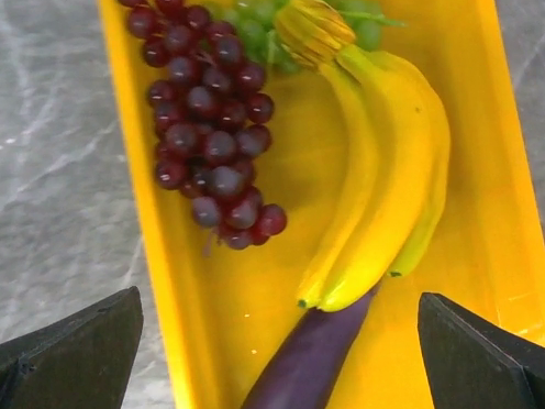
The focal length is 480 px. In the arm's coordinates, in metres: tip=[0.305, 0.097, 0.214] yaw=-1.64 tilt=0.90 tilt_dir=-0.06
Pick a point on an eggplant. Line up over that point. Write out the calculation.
Eggplant: pixel (285, 402)
Spot straight below the gripper: (293, 274)
Offset right in the image ≈ -0.003 m
Offset up in the image ≈ -0.080 m
Image right, in the arm's axes = (cos(yaw), sin(yaw)) = (cos(-1.64), sin(-1.64)) = (-0.069, -0.998)
Image up, in the arm's axes = (-sin(yaw), cos(yaw)) = (0.998, -0.069)
Move = offset right × image right + offset up × image up = -0.003 × (-0.069, -0.998) + (-0.080) × (0.998, -0.069) = (-0.080, 0.009) m
Goal = tip + move = (0.305, 0.097) + (-0.080, 0.009) = (0.225, 0.106) m
Length of the move = √((-0.080)² + 0.009²) = 0.081 m
Lined up to begin with (within 0.02 m)? 0.081 ≥ 0.02, so no
